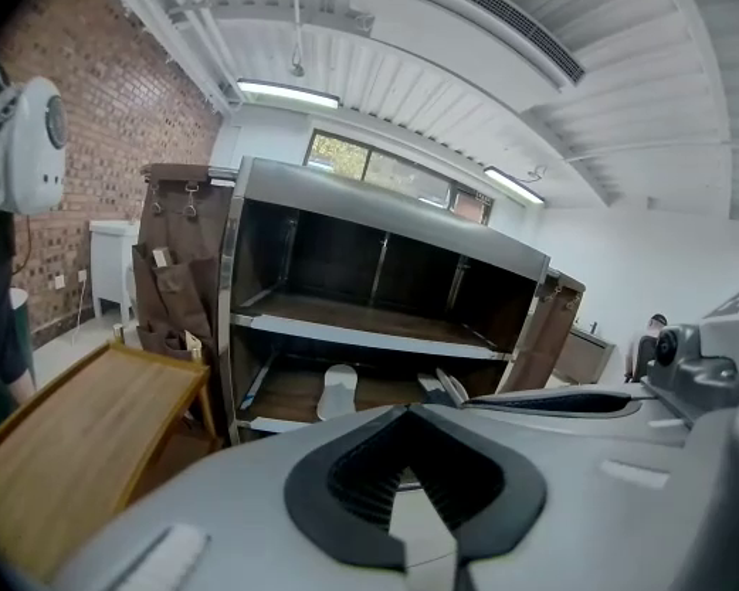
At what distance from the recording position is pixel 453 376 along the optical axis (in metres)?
0.756

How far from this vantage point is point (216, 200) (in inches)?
14.70

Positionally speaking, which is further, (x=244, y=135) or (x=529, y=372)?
(x=244, y=135)

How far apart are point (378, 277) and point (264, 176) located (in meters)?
0.576

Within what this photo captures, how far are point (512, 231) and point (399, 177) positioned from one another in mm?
2459

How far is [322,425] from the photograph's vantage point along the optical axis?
85 mm

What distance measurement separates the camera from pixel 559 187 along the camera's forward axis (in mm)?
2524

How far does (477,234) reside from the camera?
41.6 centimetres

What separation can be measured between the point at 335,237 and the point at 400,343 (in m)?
0.507

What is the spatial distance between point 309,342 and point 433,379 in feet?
1.778

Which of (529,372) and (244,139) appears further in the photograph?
(244,139)

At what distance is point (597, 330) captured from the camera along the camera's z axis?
2004 mm

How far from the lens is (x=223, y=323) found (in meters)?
0.404

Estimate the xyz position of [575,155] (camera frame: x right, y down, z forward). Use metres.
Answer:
(2.421, -1.795, 1.634)

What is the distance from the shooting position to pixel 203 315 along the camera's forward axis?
0.403 m

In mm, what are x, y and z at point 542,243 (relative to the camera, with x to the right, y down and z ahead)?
(3136, -1020, 3127)

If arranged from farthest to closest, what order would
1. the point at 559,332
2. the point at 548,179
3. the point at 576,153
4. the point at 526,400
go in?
the point at 548,179 > the point at 576,153 > the point at 559,332 > the point at 526,400

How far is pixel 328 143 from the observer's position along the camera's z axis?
118.29 inches

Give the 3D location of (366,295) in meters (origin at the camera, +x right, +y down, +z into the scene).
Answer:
(-0.012, 0.000, 0.872)

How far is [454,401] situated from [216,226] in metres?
0.848

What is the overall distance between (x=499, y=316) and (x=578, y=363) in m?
2.762

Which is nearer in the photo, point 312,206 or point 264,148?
point 312,206

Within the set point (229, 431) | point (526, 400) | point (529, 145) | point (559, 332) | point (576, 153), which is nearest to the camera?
point (526, 400)
